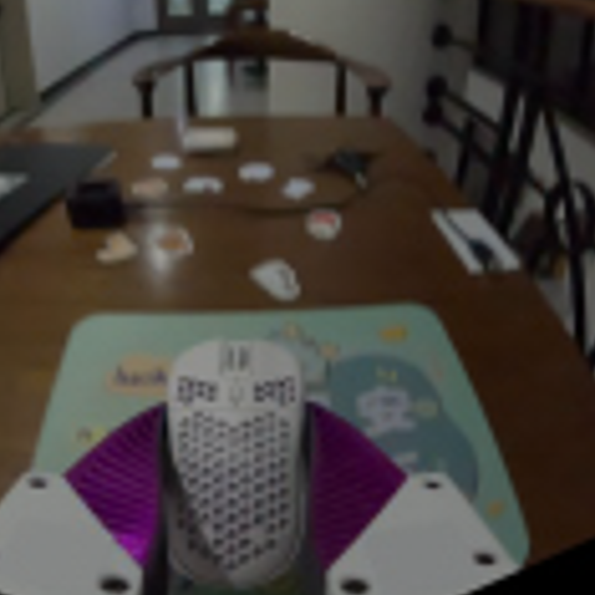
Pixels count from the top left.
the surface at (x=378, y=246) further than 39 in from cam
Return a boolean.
False

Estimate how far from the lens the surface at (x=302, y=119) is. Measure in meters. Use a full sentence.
The depth of the surface at (x=302, y=119) is 0.673 m.

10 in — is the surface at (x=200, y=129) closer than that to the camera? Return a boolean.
False

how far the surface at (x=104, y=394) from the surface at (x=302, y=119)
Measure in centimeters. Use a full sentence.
The estimated distance from the surface at (x=302, y=119) to the surface at (x=104, y=394) is 56.0 cm.

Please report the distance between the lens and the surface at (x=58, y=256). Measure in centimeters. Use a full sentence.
The distance from the camera to the surface at (x=58, y=256) is 35.5 cm.

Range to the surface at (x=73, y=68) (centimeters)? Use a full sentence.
Relative to the camera, the surface at (x=73, y=68) sits at a depth of 383.8 cm.

